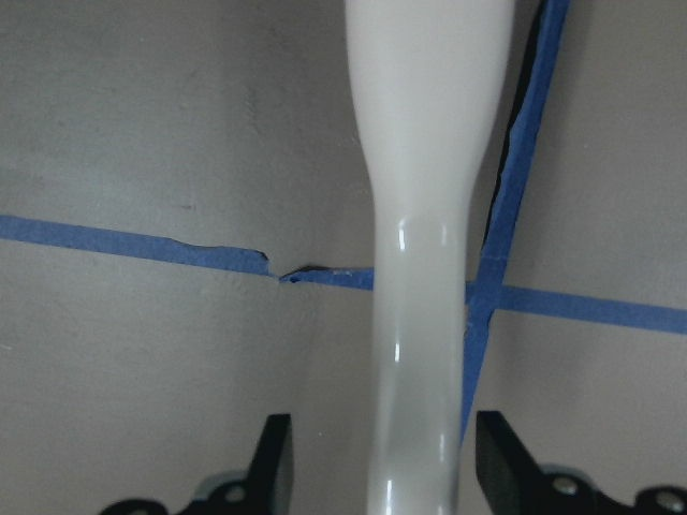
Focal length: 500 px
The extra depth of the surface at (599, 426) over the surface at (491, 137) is 1.4in.
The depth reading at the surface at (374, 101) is 4.7in.
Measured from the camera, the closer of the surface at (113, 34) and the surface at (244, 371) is the surface at (113, 34).
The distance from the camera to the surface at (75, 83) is 6.9in.
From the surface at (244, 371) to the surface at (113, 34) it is 5.4in.
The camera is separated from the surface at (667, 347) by 7.5in.
